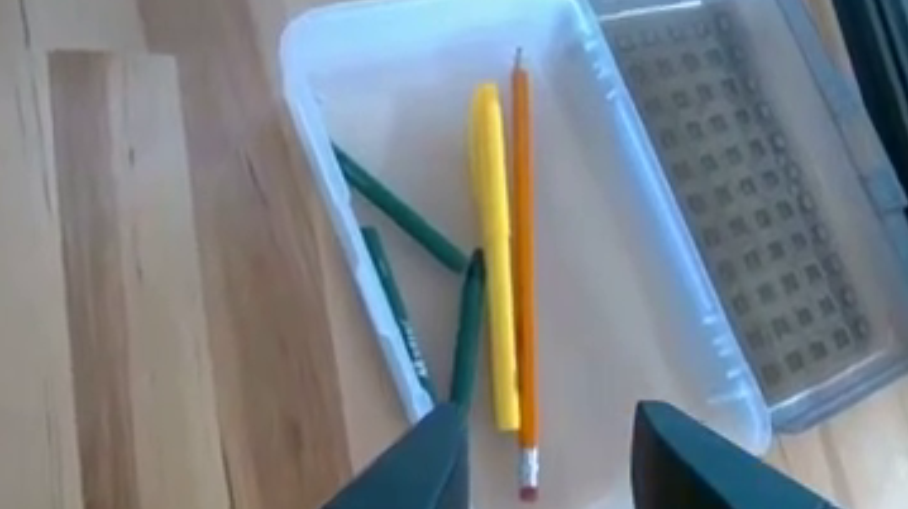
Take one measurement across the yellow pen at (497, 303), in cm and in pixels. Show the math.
Real size ≈ 14.0 cm
Endpoints: (482, 84), (507, 428)
Apparent size = sqrt((507 - 482)^2 + (428 - 84)^2) = 345 px
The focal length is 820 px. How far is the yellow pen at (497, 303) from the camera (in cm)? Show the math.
Distance from the camera = focal length * real size / apparent size = 820 * 14.0 / 345 = 33.3 cm
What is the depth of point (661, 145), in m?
0.39
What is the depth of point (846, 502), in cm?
37.5
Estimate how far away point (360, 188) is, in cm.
31.6
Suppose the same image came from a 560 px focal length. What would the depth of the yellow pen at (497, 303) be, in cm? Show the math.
Distance from the camera = focal length * real size / apparent size = 560 * 14.0 / 345 = 22.7 cm
